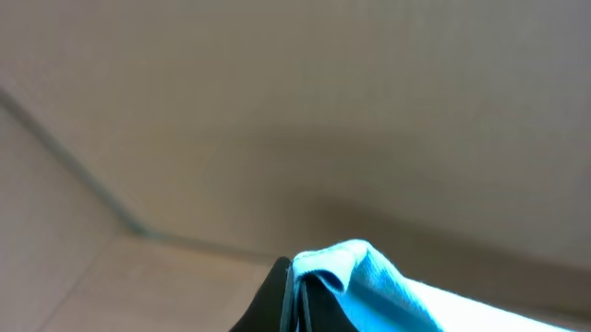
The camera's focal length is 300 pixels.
**Is it the spot at pixel (434, 204) or the spot at pixel (199, 29) that's farther from the camera?
(1) the spot at pixel (434, 204)
(2) the spot at pixel (199, 29)**
(1)

**Work out how far the spot at pixel (33, 53) is from the camera's viewpoint.
(1) 12.9 inches
(2) 8.1 inches
(3) 20.5 inches**
(1)

**How much distance separates the camera from the spot at pixel (196, 290)?
(1) 23.6 inches
(2) 43.0 inches**
(1)

**Range to the spot at pixel (195, 278)?
(1) 36.4 inches
(2) 54.7 inches
(3) 24.3 inches**
(3)

**how far is the spot at pixel (195, 278) from the spot at pixel (72, 113) in real life
(1) 9.8 inches
(2) 15.2 inches**
(2)

**Which has more distance from the camera: the spot at pixel (72, 113) or the spot at pixel (478, 17)?
(1) the spot at pixel (72, 113)
(2) the spot at pixel (478, 17)**
(1)

